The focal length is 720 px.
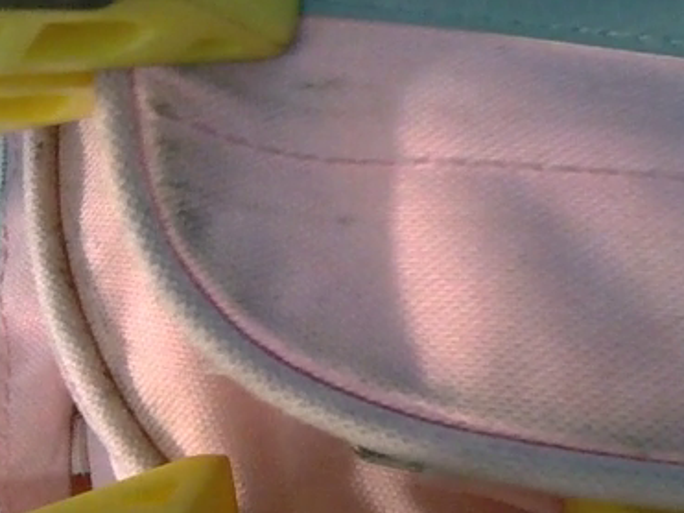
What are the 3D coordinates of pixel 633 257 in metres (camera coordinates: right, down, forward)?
(0.032, 0.000, 0.078)

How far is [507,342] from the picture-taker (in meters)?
0.078

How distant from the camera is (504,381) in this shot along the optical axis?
0.077 m

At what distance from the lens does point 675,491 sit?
71 millimetres

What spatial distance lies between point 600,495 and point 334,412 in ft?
0.093

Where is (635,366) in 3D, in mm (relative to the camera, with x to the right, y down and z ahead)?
(31, 12, 76)

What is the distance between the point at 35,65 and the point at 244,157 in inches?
0.96

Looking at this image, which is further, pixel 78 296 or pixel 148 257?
pixel 78 296

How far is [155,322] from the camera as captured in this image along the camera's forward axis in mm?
98

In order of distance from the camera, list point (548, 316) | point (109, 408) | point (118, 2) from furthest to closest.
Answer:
point (109, 408), point (548, 316), point (118, 2)

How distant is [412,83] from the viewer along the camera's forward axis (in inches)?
3.31

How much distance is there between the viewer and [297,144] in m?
0.085

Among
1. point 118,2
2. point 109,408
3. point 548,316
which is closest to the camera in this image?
point 118,2

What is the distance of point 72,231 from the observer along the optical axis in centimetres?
10.3

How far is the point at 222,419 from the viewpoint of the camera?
0.321ft

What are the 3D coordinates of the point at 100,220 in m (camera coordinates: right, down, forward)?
(-0.033, -0.005, 0.100)

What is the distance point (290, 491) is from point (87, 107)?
0.056m

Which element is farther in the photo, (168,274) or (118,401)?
(118,401)

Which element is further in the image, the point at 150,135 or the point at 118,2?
the point at 150,135

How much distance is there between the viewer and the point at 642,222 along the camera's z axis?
78 mm

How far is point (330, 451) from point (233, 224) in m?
0.034
